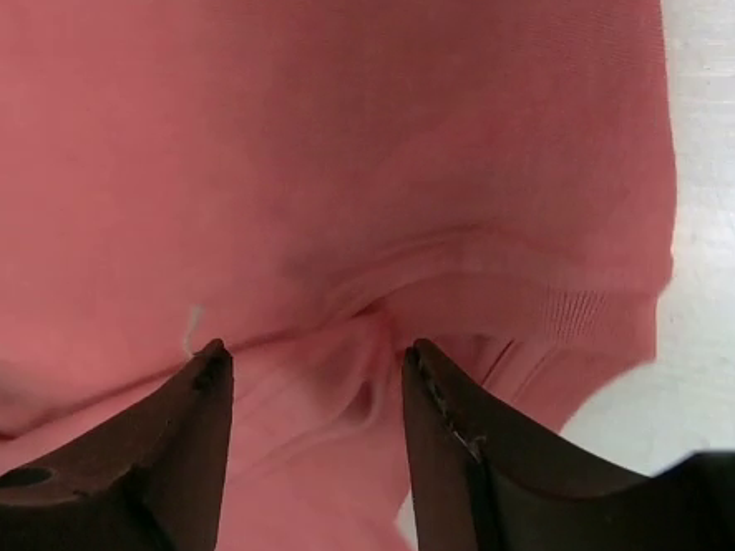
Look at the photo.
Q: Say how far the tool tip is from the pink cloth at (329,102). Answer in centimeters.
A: About 6.2 cm straight-line.
